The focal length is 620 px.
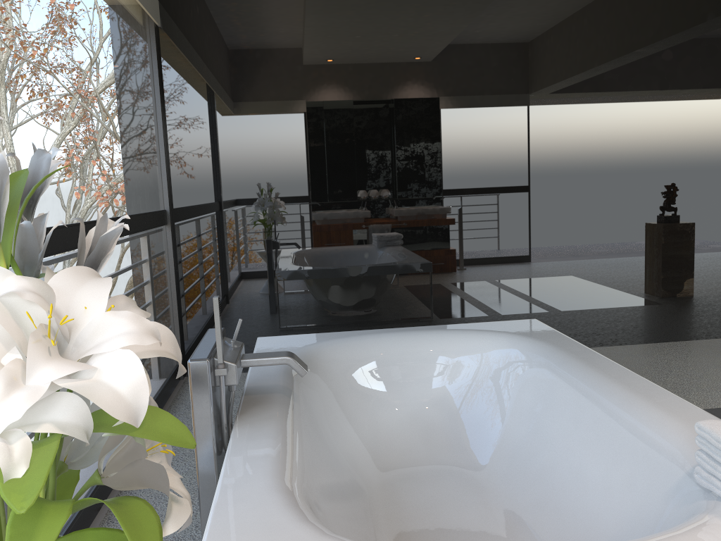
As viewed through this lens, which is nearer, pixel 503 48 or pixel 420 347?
pixel 420 347

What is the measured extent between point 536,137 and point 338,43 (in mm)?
1411

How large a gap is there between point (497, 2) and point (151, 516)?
3957 mm

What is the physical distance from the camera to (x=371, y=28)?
3.90m

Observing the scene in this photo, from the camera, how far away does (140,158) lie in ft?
19.7

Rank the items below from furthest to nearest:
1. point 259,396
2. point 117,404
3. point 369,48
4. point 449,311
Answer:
point 449,311, point 369,48, point 259,396, point 117,404

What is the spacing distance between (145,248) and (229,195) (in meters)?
2.16

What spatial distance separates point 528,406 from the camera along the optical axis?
244cm

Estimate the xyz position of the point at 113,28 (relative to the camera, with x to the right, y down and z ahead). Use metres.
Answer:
(-2.32, -2.21, 5.85)

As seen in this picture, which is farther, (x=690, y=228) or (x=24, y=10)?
(x=690, y=228)

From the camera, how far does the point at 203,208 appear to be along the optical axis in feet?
12.9

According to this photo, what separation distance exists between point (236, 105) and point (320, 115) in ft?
1.70

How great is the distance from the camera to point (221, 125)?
3878 millimetres

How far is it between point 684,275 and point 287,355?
342 cm

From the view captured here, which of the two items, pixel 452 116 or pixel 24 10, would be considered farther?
pixel 452 116

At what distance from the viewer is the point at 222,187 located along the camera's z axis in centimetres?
392

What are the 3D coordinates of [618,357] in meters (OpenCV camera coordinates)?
(1.67, 0.60, 4.04)

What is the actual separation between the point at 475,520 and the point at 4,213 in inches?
75.0

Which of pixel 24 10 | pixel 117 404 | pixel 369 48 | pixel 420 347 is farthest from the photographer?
pixel 369 48

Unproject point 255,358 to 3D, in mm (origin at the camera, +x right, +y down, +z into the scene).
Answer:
(-321, 288, 1917)

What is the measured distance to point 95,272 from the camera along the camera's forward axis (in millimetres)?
720

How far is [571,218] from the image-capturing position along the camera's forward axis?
13.7ft

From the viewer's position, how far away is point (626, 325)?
430 centimetres
